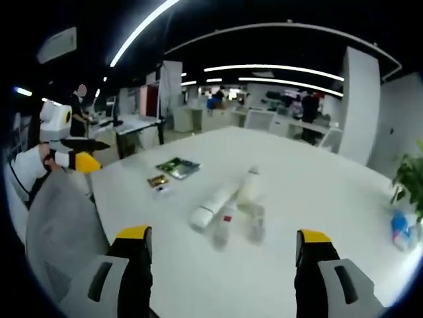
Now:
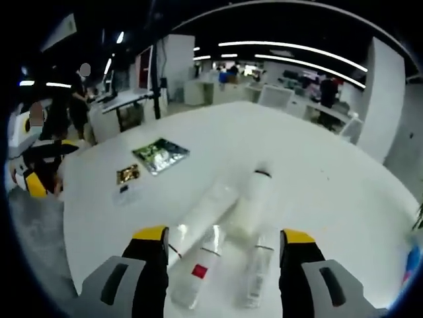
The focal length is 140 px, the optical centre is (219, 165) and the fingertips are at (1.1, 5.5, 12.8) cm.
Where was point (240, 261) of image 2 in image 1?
[247, 218]
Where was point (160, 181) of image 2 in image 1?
[184, 183]
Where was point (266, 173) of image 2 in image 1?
[256, 173]
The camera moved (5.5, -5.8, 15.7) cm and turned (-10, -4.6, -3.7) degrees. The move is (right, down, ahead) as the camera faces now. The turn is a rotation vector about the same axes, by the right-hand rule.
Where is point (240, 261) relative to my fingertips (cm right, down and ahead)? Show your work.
In image 1: (247, 218)
Lens distortion: too large to triangulate
Depth ≈ 16.2 cm
Right of the camera ≈ 3.0 cm
Down from the camera ≈ 13.5 cm
From the fingertips = (right, down, depth) - fingertips = (3.0, 13.5, 16.2) - (1.1, 5.5, 12.8) = (1.9, 8.0, 3.4) cm
If I closed now, would that point be between the fingertips? no
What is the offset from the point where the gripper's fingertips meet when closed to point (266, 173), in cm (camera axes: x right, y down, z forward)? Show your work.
In image 1: (256, 173)
Lens distortion: small
With the camera's turn undone = (256, 173) rotated by (10, 4.6, 3.7) degrees = (269, 151)
Disparity in y = 151 - 173 = -22 px
Pixels from centre = 151 - 165 = -14 px
Depth = (focal length · move down - pixels from centre · move ahead) / disparity = (140 · (-5.8) - (-14) · 15.7) / (-22) = (-812 - (-219.8)) / (-22) = -592.2 / (-22) = 26.9 cm
Right of the camera ≈ 9.4 cm
Down from the camera ≈ 1.7 cm
From the fingertips = (right, down, depth) - fingertips = (9.4, 1.7, 26.9) - (1.1, 5.5, 12.8) = (8.3, -3.8, 14.1) cm
If I closed now, would that point be between the fingertips? no
